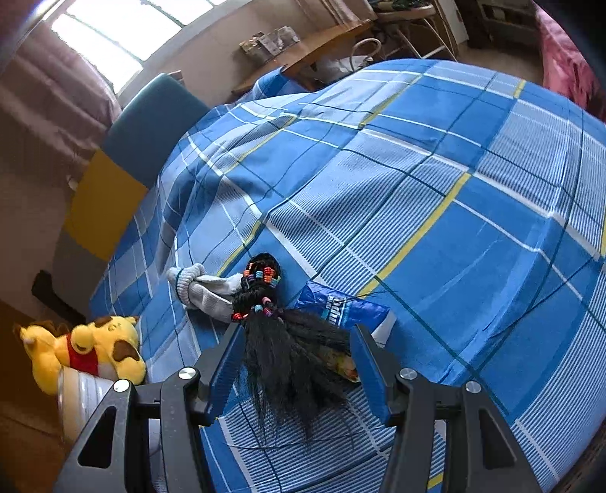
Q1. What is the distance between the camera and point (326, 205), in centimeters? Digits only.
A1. 23.4

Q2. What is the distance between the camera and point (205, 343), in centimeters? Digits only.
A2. 24.8

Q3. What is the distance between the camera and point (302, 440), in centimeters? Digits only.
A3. 13.7

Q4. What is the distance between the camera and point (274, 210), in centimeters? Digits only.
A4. 27.6

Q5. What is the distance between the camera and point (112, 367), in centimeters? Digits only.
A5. 25.4

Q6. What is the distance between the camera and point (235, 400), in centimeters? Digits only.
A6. 18.8

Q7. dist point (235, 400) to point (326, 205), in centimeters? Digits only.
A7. 21.7

